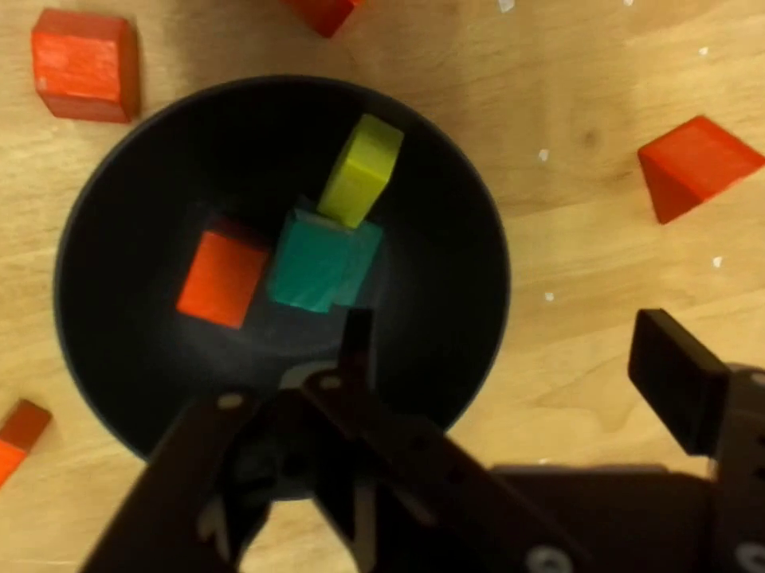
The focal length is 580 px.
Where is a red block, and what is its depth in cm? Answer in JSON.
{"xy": [221, 278], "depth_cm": 23.7}
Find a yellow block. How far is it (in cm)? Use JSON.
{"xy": [364, 168], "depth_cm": 21.6}
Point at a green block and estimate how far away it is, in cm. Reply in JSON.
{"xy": [314, 259], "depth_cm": 22.0}
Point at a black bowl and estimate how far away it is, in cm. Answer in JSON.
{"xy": [445, 349], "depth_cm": 27.2}
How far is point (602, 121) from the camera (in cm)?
29.7
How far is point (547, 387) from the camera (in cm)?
34.1
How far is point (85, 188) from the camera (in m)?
0.194
